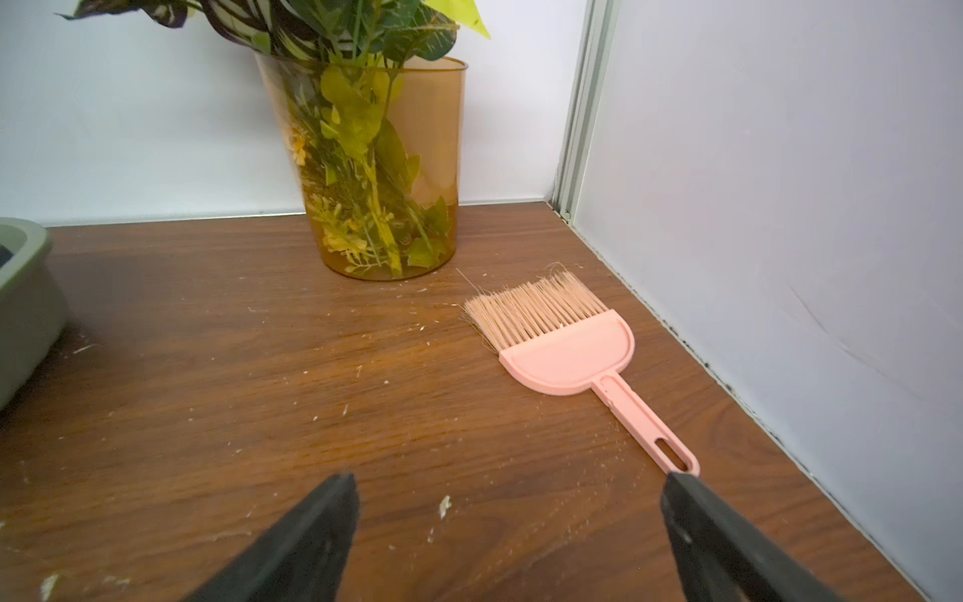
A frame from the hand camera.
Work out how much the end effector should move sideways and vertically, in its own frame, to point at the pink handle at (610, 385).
Right by 3.4 in, down by 3.0 in.
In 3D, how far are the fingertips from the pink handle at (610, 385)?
About 7.1 in.
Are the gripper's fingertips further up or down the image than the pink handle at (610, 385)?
Down.
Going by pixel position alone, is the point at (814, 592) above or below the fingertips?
Below.
